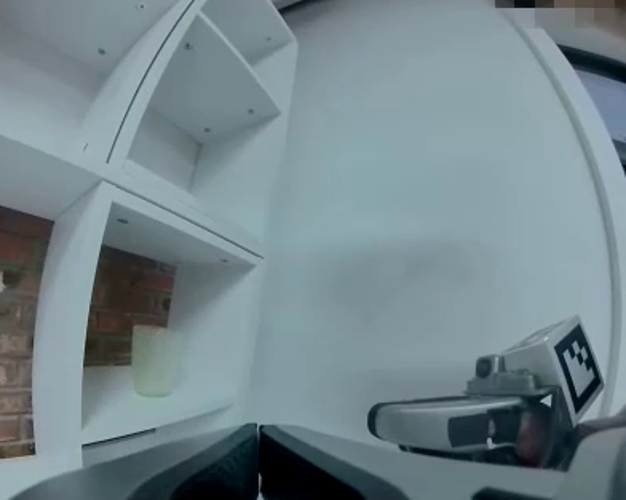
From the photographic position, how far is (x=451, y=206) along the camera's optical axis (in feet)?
1.73

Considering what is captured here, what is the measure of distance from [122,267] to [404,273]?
0.61 metres

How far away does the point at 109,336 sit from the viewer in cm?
37.9

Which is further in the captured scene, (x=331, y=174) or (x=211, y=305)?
(x=331, y=174)

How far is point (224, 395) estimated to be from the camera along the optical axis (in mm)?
321

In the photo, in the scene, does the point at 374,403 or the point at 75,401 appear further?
the point at 374,403

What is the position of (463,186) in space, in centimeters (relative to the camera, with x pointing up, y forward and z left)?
(15.1, 53.1, -33.5)

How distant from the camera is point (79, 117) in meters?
0.29

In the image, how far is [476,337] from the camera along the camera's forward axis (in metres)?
0.42

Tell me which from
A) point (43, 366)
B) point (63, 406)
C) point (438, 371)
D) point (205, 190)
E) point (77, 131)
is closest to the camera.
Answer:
point (63, 406)

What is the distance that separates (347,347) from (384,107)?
63.6 cm

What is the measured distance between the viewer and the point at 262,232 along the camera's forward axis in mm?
430

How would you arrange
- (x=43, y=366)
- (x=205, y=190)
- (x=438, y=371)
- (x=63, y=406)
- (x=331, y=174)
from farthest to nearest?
(x=331, y=174)
(x=205, y=190)
(x=438, y=371)
(x=43, y=366)
(x=63, y=406)

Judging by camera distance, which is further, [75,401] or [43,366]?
[43,366]

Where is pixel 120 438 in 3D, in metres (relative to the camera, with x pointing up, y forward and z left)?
(-0.377, 0.289, 0.384)

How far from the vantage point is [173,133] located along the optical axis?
50.2 cm

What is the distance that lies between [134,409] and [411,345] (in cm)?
48.7

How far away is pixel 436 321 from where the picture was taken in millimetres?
458

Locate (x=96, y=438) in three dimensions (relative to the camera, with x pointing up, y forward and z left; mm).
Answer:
(-171, 120, 199)

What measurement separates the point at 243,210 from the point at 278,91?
293 millimetres

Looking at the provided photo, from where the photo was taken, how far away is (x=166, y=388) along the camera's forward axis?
0.839 ft

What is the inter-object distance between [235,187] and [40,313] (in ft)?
1.37

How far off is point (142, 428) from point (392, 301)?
48.6cm
